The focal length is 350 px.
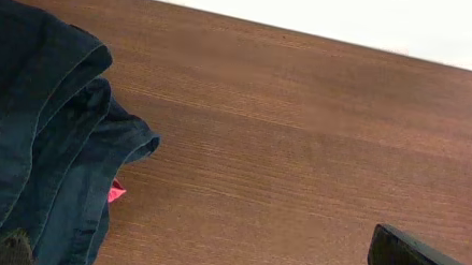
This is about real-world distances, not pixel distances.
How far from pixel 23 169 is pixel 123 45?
10.28 inches

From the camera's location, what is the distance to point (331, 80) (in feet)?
1.608

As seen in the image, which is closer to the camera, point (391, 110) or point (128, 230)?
point (128, 230)

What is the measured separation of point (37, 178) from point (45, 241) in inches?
1.73

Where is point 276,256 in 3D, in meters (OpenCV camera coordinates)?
(0.044, 0.136, 0.392)

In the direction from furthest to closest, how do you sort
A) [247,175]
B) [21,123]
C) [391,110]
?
[391,110] → [247,175] → [21,123]

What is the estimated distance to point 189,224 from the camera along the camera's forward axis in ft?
1.253

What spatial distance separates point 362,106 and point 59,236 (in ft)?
1.314

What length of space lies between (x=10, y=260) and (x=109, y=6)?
442 mm

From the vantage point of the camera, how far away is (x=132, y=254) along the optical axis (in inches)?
14.09

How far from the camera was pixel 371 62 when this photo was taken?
51.5 centimetres

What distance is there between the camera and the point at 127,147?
267mm

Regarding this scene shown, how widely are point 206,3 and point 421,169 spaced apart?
358mm

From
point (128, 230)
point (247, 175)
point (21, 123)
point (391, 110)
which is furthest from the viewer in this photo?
point (391, 110)

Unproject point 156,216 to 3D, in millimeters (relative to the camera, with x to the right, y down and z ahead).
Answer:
(-87, 91, 377)

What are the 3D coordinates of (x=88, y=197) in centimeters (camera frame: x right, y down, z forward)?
(-10.6, 4.7, 24.2)

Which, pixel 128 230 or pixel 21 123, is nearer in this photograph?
pixel 21 123

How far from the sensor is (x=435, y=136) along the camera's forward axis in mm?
495

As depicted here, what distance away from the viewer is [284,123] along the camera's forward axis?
452 millimetres

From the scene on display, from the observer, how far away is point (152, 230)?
371 millimetres

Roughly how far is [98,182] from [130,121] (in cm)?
6.8

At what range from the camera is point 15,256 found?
0.276ft
